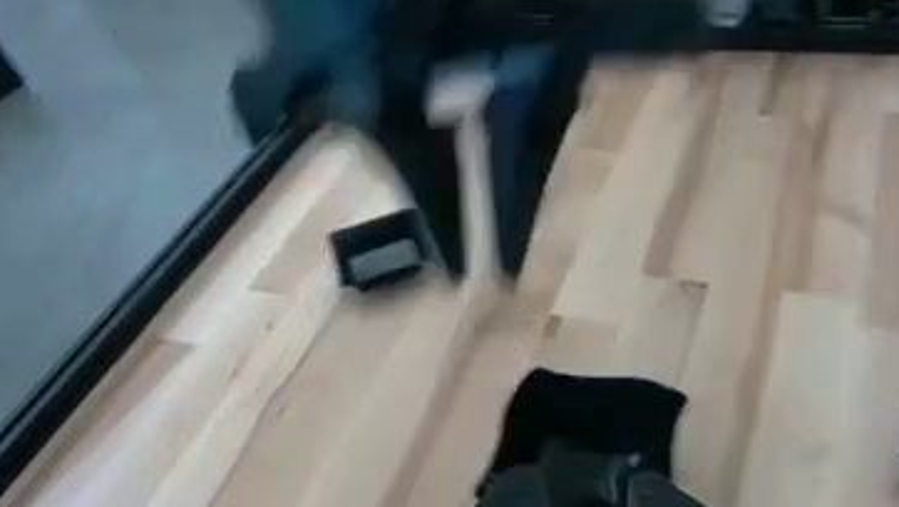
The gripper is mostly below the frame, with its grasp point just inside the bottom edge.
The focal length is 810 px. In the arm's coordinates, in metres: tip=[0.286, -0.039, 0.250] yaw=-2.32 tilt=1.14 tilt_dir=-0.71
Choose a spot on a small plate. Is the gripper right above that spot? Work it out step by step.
Small plate: at (584, 488)
Going straight down, the gripper lands: below the image
Offset right in the image ≈ 0.001 m
Offset up in the image ≈ 0.175 m
Image right, in the arm's axes = (cos(yaw), sin(yaw)) = (cos(-2.32), sin(-2.32)) = (-0.681, -0.732)
Image up, in the arm's axes = (-sin(yaw), cos(yaw)) = (0.732, -0.681)
Move = offset right * image right + offset up * image up = 0.001 * (-0.681, -0.732) + 0.175 * (0.732, -0.681) = (0.127, -0.120) m
New position = tip + move = (0.286, -0.039) + (0.127, -0.120) = (0.413, -0.159) m
Length of the move = sqrt(0.127^2 + (-0.120)^2) = 0.175 m
Lined up (within 0.02 m)? 0.175 >= 0.02, so no
